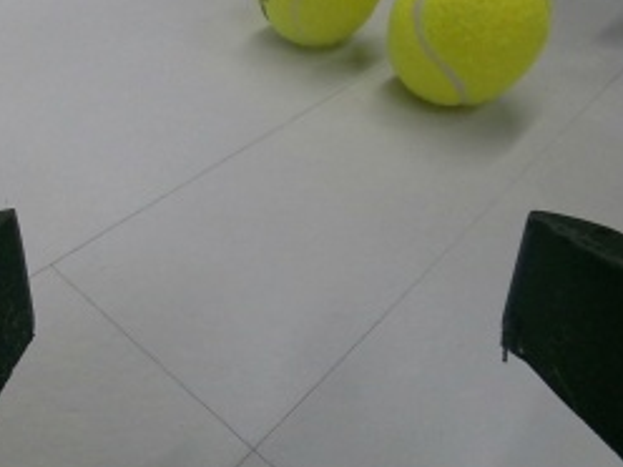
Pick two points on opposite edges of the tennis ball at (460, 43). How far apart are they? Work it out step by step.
True size ≈ 6.3 cm
Endpoints: (388, 43), (543, 43)
Size in pixels = 543 − 388 = 155 px
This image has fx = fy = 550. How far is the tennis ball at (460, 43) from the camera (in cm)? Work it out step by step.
Depth = focal length × true size / size in pixels = 550 × 6.3 / 155 = 22.4 cm
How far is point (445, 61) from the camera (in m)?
0.23
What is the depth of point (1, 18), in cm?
29.9
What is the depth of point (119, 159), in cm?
21.9
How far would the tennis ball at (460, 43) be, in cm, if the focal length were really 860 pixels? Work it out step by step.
Depth = focal length × true size / size in pixels = 860 × 6.3 / 155 = 35.0 cm
